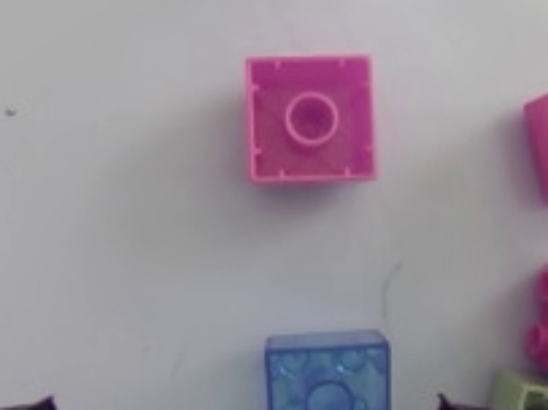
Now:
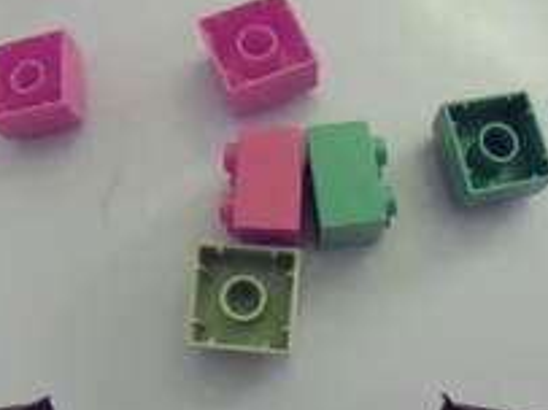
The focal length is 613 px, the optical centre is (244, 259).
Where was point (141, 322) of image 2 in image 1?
out of view
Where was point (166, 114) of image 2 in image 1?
[466, 184]
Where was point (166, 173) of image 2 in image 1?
[462, 263]
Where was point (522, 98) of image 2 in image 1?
out of view
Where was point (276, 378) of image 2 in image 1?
out of view
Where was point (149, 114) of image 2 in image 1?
[446, 180]
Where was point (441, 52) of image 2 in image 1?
out of view
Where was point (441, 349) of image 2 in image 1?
out of view
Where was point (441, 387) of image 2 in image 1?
out of view
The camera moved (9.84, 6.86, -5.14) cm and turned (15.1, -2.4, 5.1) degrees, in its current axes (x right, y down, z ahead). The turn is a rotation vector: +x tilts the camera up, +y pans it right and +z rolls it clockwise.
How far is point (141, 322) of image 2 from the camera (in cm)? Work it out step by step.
In image 1: out of view, so can't triangulate
Estimated depth ≈ 20.2 cm
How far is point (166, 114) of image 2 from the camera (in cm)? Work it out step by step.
In image 1: (466, 184)
Lens distortion: too large to triangulate
Estimated depth ≈ 21.5 cm
